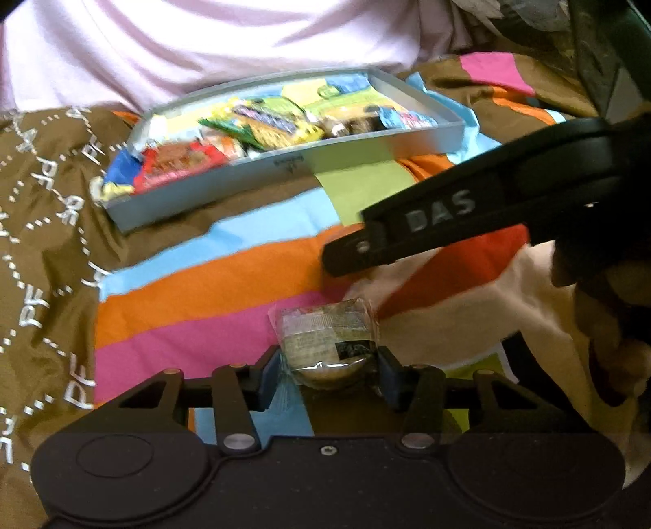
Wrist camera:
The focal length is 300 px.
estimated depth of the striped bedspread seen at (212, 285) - 19 centimetres
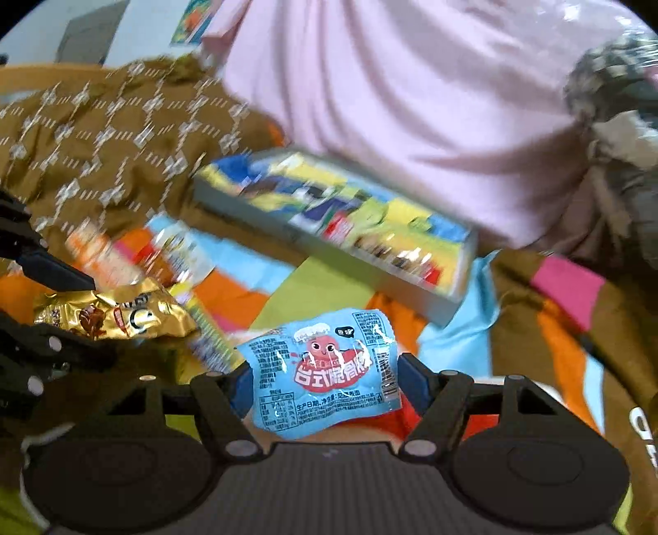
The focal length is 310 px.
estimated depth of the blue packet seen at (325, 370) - 14 centimetres
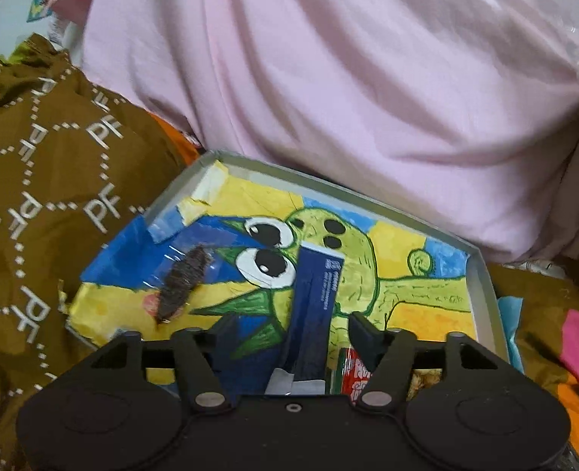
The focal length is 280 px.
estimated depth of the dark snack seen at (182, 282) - 22 centimetres
